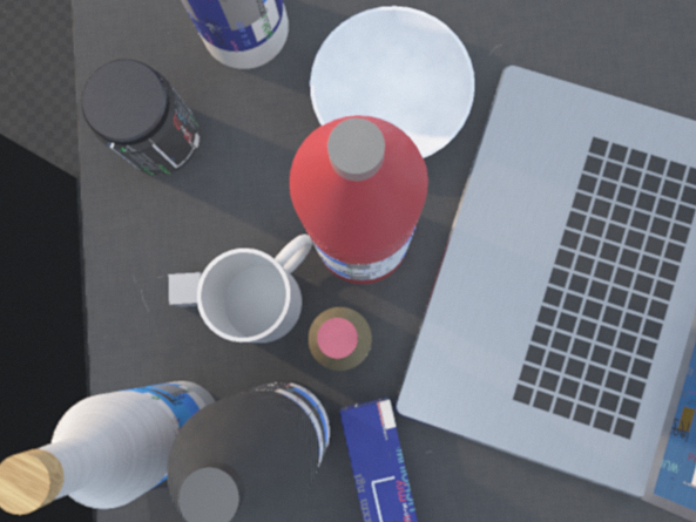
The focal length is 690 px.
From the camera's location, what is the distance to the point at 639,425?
24.68 inches

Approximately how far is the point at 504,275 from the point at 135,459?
1.208 ft

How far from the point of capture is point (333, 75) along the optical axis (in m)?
0.675

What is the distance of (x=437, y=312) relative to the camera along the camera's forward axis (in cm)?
64.5

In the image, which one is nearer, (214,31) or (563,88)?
(214,31)

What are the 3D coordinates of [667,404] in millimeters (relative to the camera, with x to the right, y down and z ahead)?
(292, 131, 628)

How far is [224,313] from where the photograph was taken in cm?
65.3

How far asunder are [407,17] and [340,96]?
0.325 feet

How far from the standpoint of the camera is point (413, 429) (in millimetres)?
644

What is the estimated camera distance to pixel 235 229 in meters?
0.674

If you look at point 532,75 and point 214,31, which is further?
point 532,75

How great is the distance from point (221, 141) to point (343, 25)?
0.538 ft

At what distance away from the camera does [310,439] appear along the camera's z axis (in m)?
0.447

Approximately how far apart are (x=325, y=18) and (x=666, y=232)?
0.393m

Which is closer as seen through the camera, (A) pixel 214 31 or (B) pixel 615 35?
(A) pixel 214 31

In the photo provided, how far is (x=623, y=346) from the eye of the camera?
635 millimetres

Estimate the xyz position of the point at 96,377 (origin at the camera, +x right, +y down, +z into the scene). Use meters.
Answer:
(-0.241, 0.112, 0.660)
